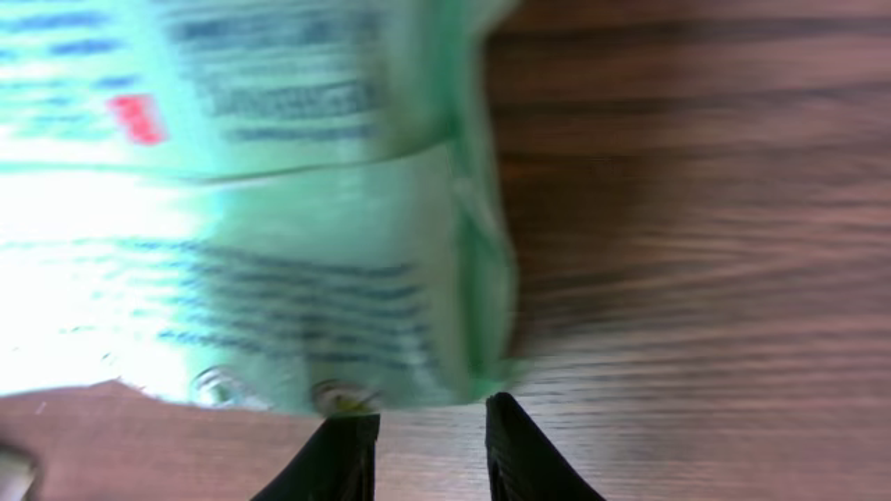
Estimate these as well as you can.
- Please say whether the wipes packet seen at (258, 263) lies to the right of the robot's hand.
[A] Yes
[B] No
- [B] No
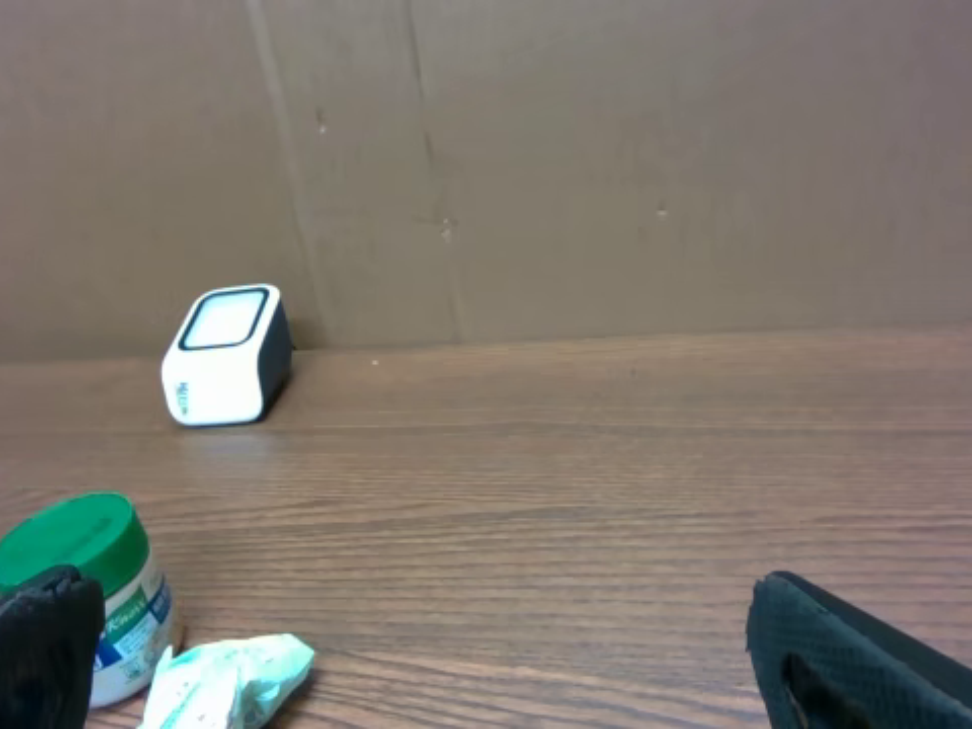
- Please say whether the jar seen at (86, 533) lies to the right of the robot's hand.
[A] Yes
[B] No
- [B] No
